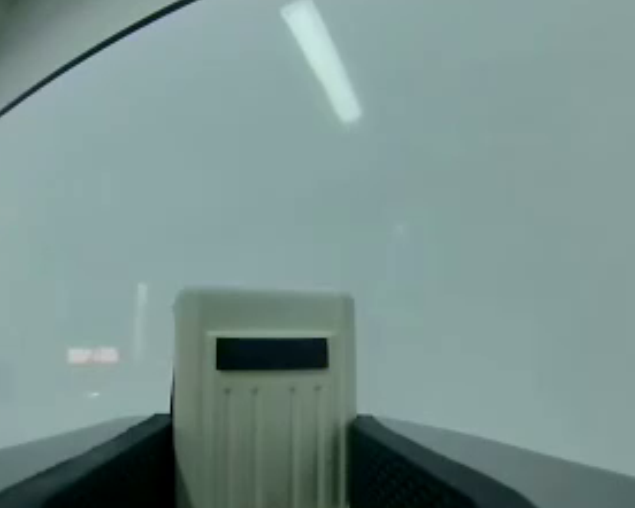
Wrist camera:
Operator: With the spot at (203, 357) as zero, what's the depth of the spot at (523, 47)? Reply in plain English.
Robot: The depth offset of the spot at (523, 47) relative to the spot at (203, 357) is 0.16 meters.
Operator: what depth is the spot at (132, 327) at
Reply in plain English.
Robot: The estimated depth of the spot at (132, 327) from the camera is 0.30 meters.
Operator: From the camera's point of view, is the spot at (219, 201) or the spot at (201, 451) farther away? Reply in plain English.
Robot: Measured from the camera, the farther of the spot at (201, 451) and the spot at (219, 201) is the spot at (219, 201).
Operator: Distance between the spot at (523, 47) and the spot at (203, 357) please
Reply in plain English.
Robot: The distance separating the spot at (523, 47) and the spot at (203, 357) is roughly 0.32 meters.
